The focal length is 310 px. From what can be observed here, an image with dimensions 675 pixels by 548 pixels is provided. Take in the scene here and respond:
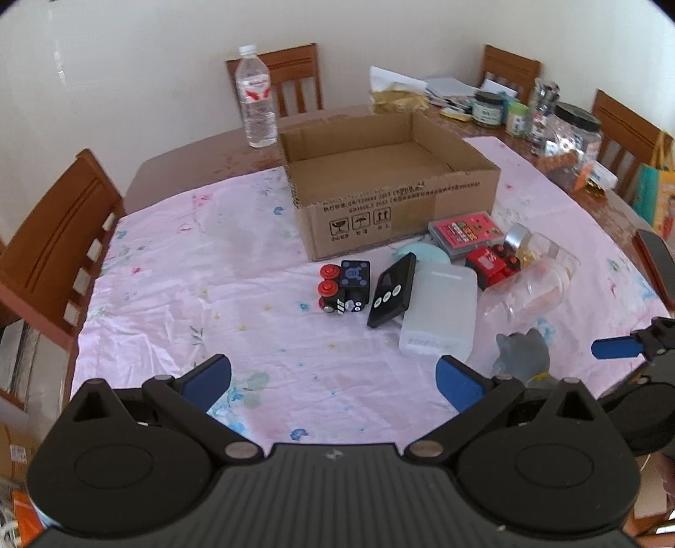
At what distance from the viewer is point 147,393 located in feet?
0.260

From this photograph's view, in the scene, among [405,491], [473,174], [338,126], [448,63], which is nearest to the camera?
[405,491]

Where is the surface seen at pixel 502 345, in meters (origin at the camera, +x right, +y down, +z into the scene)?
(0.137, 0.051, 0.225)

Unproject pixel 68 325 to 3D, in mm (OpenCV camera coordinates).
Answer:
(-415, 66, 357)

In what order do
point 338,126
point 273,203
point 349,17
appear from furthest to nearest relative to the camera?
point 349,17, point 338,126, point 273,203

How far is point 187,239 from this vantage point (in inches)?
15.90

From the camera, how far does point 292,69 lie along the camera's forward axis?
109.1 centimetres

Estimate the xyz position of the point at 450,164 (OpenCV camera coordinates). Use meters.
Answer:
(0.179, -0.183, 0.436)

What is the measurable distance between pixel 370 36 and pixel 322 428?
151.1cm

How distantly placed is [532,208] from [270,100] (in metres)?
0.515

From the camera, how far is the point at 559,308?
0.279 metres

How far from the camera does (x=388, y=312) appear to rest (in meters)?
0.266

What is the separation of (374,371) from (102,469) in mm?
237

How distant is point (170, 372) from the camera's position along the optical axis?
0.885 ft

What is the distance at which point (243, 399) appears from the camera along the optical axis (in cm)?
25.0

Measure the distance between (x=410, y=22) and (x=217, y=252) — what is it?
1.460 metres

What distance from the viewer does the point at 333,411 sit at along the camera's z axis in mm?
240

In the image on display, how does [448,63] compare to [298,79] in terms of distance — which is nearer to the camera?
[298,79]

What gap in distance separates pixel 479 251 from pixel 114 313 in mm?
436

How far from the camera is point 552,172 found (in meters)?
0.438

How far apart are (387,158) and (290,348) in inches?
14.22

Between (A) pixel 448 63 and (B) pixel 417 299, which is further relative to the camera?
(A) pixel 448 63

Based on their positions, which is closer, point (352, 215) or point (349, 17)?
point (352, 215)
